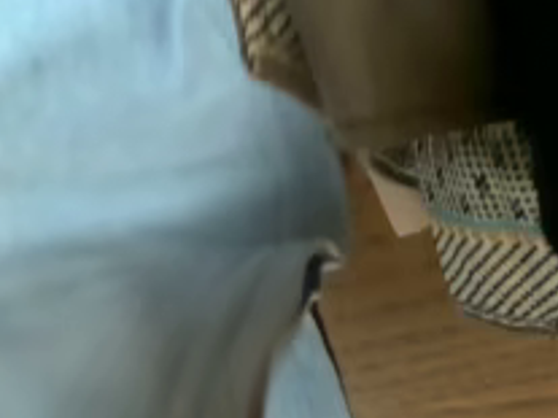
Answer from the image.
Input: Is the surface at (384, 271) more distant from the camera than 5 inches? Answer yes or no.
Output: Yes
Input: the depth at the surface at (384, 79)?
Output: The camera is 4.1 inches from the surface at (384, 79).
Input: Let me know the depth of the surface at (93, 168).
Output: It's roughly 8.5 inches from the lens.
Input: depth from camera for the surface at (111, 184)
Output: 8.5 inches or so.
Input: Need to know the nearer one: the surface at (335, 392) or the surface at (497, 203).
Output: The surface at (497, 203).
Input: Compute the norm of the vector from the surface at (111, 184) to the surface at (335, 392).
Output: Estimated: 3.0 inches.
